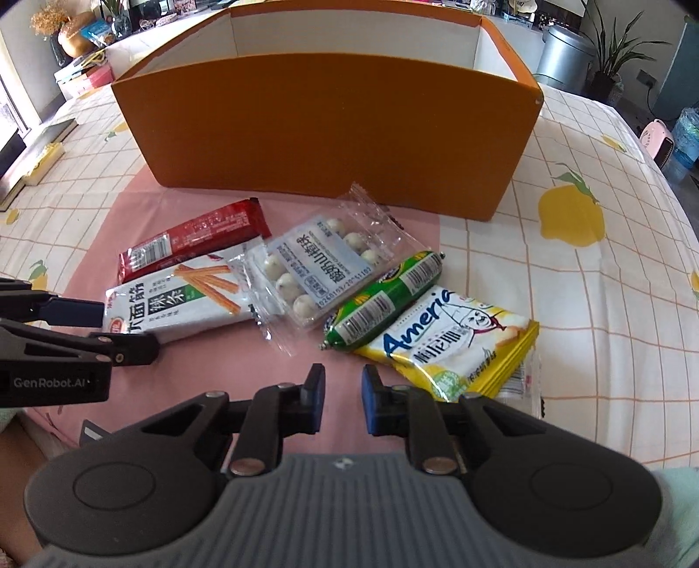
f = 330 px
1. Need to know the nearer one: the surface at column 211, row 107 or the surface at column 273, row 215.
the surface at column 211, row 107
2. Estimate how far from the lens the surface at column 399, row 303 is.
179 millimeters
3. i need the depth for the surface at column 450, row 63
283 millimeters
